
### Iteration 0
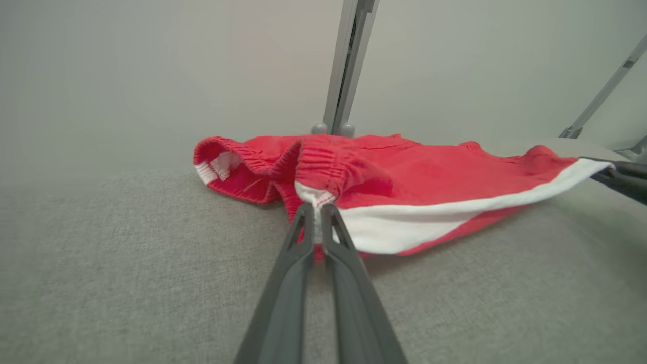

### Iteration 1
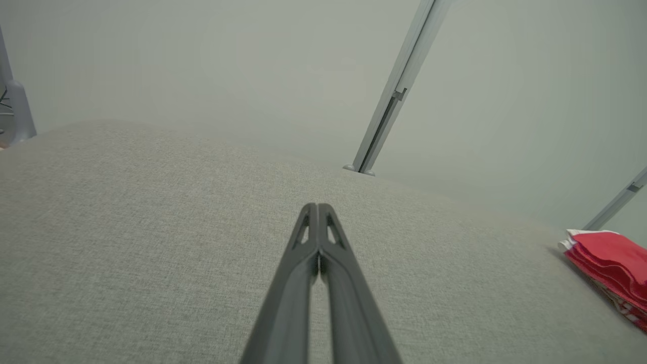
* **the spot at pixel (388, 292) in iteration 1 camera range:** 232 mm.
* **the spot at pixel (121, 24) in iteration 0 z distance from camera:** 353 mm.
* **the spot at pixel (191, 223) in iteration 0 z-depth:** 190 mm.
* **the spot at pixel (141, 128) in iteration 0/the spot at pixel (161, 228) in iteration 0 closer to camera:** The spot at pixel (161, 228) in iteration 0.
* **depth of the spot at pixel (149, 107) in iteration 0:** 458 mm.
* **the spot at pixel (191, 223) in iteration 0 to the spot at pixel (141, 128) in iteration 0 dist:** 408 mm.
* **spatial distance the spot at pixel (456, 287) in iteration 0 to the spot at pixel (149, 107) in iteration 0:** 553 mm.
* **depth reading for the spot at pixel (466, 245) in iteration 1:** 343 mm.
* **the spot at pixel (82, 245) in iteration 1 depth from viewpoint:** 189 mm.
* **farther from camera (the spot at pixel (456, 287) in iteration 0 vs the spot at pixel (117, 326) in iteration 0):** The spot at pixel (456, 287) in iteration 0.
